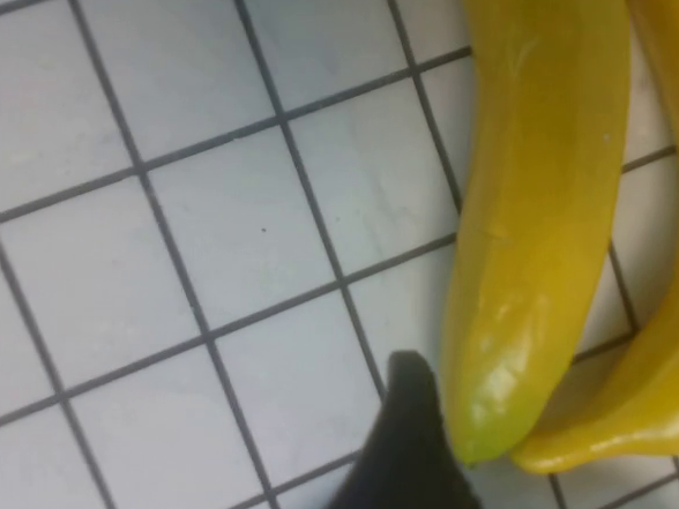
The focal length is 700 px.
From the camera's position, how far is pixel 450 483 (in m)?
0.072

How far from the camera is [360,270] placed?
194 mm

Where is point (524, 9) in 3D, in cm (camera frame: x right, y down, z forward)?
(4.2, -5.5, 16.2)

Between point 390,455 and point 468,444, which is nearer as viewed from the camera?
point 390,455

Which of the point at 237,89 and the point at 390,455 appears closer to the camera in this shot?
the point at 390,455

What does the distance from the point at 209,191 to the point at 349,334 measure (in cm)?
5.5

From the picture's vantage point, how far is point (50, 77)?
17.7 cm

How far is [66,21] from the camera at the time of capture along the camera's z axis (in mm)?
178

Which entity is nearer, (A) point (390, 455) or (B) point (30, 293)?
(A) point (390, 455)

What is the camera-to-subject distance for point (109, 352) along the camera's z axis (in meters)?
0.183

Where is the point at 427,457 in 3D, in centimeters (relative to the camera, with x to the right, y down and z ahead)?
(1.0, 2.3, 7.9)

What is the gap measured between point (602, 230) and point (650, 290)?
0.055m

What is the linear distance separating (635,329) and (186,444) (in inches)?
5.28

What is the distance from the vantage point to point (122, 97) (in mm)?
181

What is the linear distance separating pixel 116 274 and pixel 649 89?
0.520 feet

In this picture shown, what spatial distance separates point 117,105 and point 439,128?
0.086 meters

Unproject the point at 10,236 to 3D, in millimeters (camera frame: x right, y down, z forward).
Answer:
(-83, -5, 177)

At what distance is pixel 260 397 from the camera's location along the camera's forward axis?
191 millimetres

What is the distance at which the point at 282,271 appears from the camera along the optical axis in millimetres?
191

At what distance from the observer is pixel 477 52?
0.573ft

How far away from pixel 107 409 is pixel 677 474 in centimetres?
17.0
